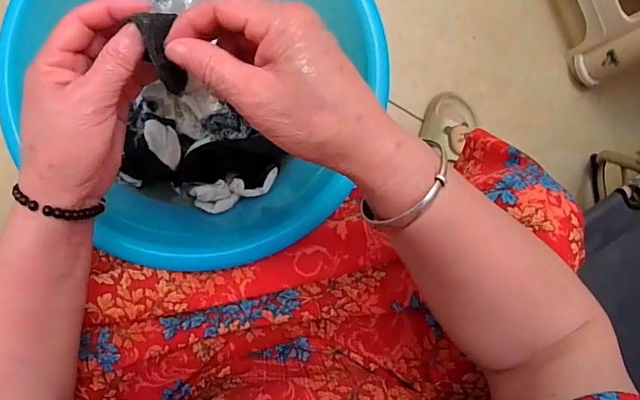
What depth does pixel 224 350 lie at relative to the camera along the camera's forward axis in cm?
46.7

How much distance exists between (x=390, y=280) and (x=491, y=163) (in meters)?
0.156

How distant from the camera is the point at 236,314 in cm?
43.5

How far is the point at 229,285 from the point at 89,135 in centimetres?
22.9

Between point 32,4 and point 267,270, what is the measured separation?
13.41 inches

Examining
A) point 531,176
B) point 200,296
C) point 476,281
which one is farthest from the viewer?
point 200,296

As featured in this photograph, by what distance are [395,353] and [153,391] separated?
22.0 cm

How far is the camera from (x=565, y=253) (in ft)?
1.053

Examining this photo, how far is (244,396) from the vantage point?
349 millimetres

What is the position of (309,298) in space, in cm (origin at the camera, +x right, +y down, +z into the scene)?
(-0.7, 9.2, 43.1)

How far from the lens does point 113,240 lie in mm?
393

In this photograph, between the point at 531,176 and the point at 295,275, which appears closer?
the point at 531,176

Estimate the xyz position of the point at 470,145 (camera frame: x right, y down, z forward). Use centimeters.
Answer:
(16.1, -5.0, 47.4)

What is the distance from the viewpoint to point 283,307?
43.8 cm

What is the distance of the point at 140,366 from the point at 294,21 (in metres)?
0.329

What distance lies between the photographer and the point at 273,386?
14.07 inches

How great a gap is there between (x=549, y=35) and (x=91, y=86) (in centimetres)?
88.9

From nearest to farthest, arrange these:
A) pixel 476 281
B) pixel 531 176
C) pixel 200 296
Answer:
1. pixel 476 281
2. pixel 531 176
3. pixel 200 296

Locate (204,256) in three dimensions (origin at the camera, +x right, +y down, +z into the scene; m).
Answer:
(-0.100, 0.051, 0.402)

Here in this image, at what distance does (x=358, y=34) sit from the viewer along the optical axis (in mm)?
419

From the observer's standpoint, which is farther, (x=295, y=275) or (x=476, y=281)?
(x=295, y=275)

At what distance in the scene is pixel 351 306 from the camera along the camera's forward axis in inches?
16.19
